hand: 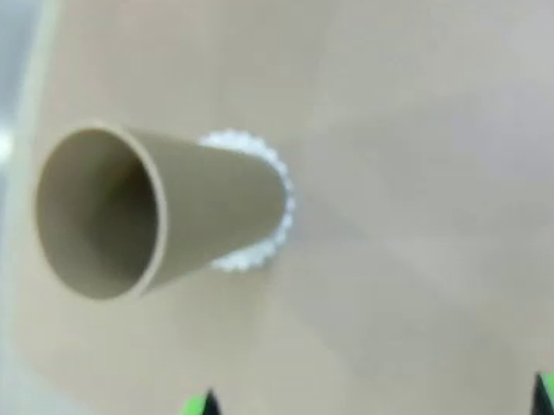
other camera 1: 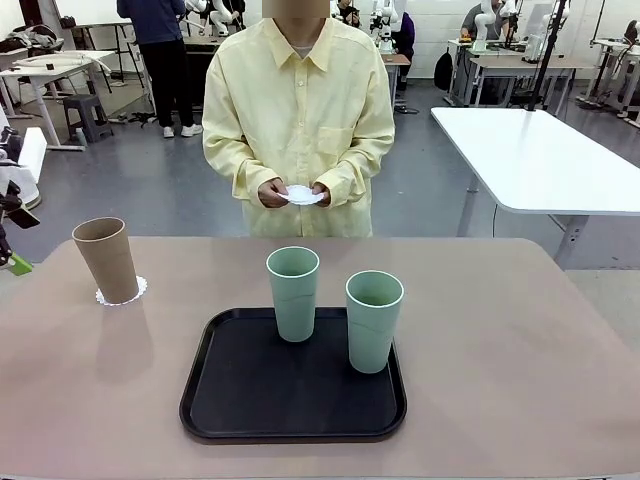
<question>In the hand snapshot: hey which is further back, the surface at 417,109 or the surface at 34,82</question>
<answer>surface at 34,82</answer>
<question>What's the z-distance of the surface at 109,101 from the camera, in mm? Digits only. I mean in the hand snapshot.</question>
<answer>390</answer>
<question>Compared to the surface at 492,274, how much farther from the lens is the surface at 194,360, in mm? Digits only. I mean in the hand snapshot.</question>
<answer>75</answer>
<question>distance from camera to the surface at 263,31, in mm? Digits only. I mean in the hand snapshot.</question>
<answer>340</answer>
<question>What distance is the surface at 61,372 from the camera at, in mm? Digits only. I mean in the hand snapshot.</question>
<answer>417</answer>
